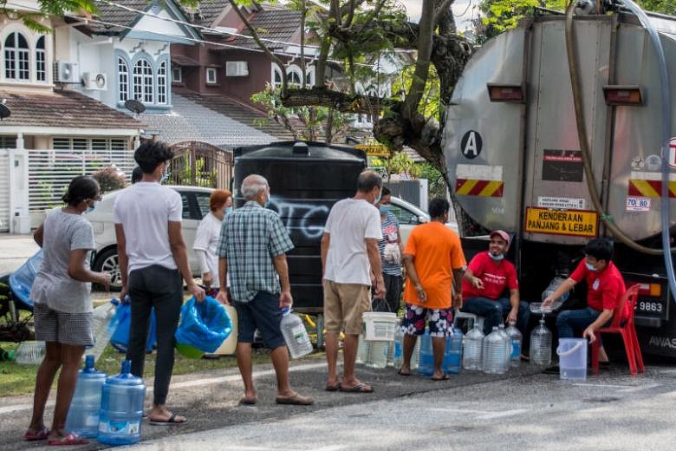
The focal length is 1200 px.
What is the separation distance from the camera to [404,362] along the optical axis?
34.6 feet

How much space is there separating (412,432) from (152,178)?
8.00ft

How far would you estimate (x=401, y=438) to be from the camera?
25.2 ft

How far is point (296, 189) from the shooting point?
1175 centimetres

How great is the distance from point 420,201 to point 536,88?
19.0 meters

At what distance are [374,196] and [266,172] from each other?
7.13 feet

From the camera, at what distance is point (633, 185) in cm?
1064

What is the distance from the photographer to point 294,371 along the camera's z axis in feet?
34.7

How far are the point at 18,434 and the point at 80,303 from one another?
1014 mm

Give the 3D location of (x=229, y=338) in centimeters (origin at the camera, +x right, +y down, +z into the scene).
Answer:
(-94, 98, 1037)

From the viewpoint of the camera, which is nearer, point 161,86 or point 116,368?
point 116,368

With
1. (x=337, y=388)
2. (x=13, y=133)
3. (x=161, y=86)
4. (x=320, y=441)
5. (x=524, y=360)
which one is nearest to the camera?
(x=320, y=441)

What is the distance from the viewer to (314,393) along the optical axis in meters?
9.53

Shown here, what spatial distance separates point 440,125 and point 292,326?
5386 mm

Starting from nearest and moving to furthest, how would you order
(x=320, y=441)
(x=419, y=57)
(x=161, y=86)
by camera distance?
(x=320, y=441)
(x=419, y=57)
(x=161, y=86)

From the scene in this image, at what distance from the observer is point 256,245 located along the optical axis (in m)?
8.80

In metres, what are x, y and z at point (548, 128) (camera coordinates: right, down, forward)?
(1.96, -0.90, 11.19)

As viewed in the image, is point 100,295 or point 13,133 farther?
point 13,133

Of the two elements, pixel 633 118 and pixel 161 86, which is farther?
pixel 161 86

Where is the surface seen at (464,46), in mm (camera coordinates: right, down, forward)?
(1614, -2290, 15320)

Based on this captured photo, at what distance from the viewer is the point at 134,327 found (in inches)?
323

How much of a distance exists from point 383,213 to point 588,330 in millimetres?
3063

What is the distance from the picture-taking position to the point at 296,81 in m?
45.6
